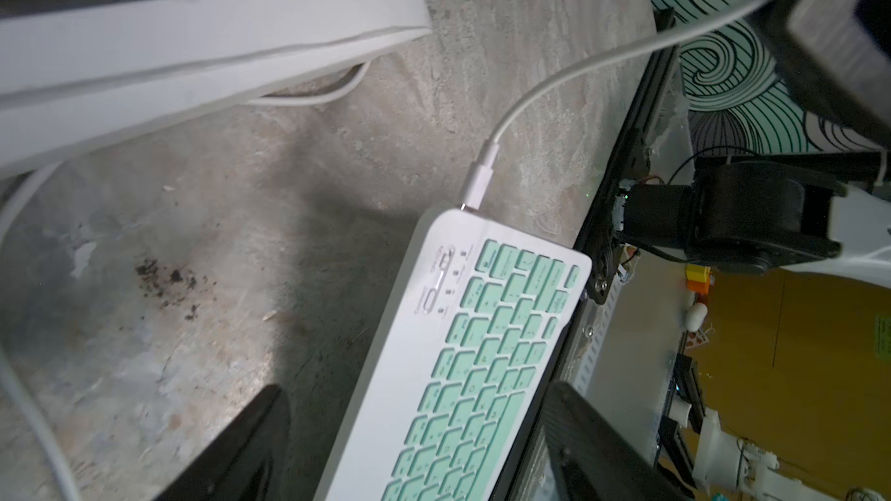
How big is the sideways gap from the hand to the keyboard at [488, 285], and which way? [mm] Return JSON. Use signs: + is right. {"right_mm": 32}
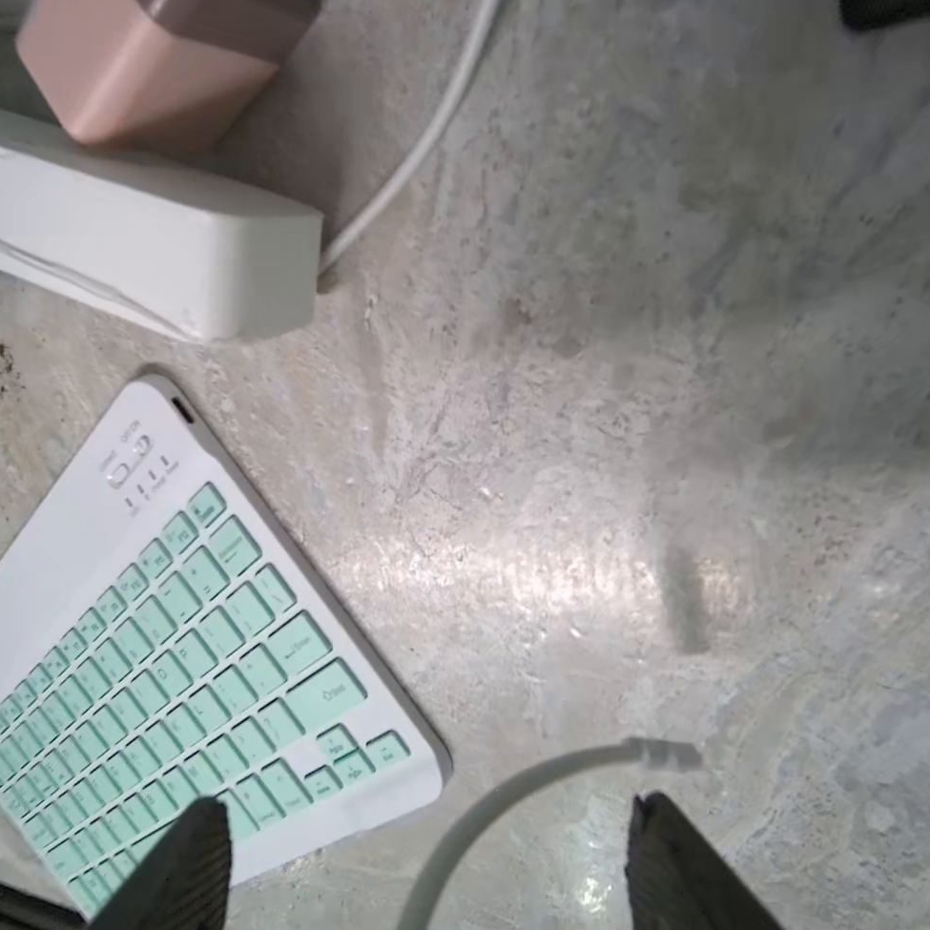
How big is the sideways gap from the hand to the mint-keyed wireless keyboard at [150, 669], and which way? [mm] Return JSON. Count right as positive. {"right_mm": -100}
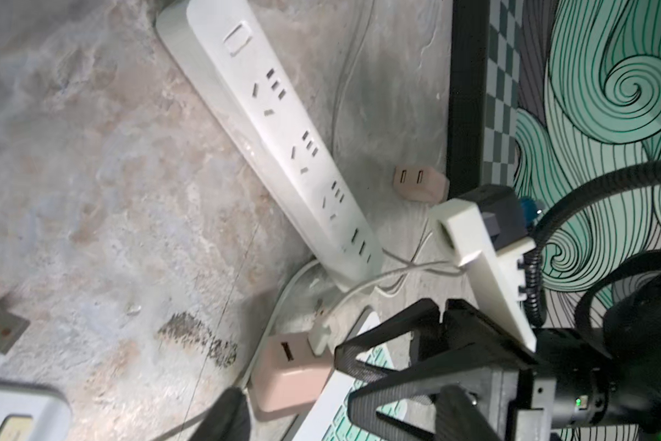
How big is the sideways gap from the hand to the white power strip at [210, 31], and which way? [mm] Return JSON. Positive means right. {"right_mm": -61}
